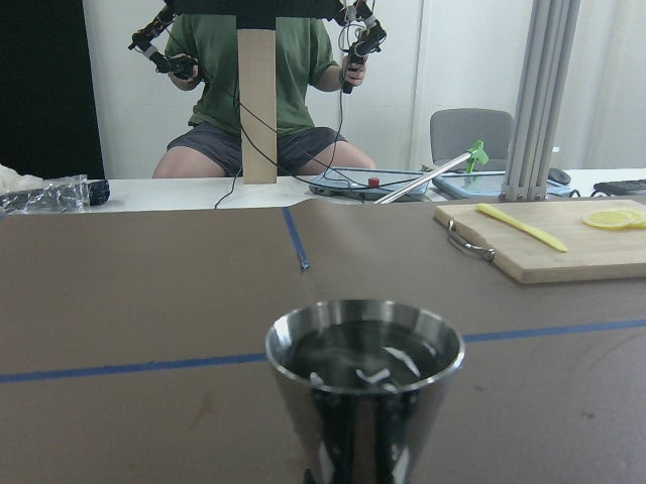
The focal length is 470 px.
Given pixel (15, 260) and pixel (50, 358), the farther one from the lens is pixel (15, 260).
Given pixel (458, 229) and pixel (138, 203), the farther one from the lens is pixel (138, 203).
Given pixel (463, 189) and pixel (274, 273), the farther one from the lens is pixel (463, 189).
